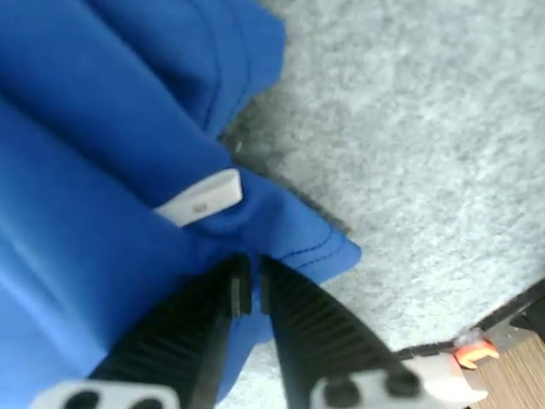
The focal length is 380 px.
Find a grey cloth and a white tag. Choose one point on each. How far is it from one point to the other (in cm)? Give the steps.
Grey cloth: at (402, 121), depth ≈ 10.2 cm
White tag: at (218, 192), depth ≈ 9.6 cm
Offset across the image ≈ 5.2 cm
Depth offset = 10.2 − 9.6 = 0.6 cm
Straight-line distance = √(offset across the image² + depth offset²) = √(5.2² + 0.6²) = 5.2 cm
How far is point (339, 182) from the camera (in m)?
0.114
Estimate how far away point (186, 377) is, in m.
0.082
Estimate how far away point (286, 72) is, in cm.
8.9
